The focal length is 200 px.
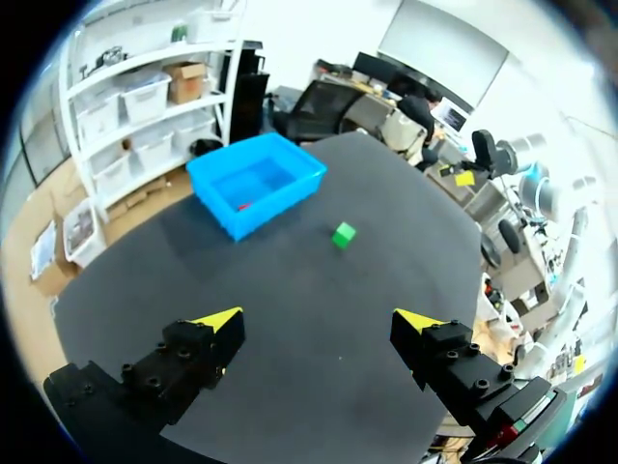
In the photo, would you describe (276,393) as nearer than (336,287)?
Yes

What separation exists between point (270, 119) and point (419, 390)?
170.1 centimetres

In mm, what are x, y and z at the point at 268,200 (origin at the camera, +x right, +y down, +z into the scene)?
(-76, -56, 307)

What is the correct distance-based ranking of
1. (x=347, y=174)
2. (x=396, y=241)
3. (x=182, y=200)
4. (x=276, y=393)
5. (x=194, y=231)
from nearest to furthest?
(x=276, y=393) → (x=194, y=231) → (x=182, y=200) → (x=396, y=241) → (x=347, y=174)

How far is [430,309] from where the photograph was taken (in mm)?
362

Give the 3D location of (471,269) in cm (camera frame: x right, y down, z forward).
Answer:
(47.9, 10.1, 49.7)

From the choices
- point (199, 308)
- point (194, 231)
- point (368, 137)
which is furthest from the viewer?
point (368, 137)

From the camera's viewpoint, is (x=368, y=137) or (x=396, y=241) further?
(x=368, y=137)

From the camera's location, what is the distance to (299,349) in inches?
9.99

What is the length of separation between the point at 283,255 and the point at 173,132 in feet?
4.37

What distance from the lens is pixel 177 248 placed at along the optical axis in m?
0.28

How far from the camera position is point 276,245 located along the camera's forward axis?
0.34 meters

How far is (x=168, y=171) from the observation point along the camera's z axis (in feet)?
4.08

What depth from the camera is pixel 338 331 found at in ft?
0.94

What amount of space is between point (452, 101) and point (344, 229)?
10.181 feet

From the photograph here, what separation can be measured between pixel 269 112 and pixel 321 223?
1.37 metres

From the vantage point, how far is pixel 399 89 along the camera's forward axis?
214.5 centimetres

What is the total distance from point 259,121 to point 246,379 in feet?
6.41

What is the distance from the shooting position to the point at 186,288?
24.7 cm

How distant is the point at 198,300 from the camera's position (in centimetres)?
24.5

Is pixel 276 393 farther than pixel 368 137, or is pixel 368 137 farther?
pixel 368 137

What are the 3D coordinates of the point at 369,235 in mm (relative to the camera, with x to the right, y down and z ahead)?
(111, -3, 429)

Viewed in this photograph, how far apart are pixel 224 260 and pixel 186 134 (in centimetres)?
130.9
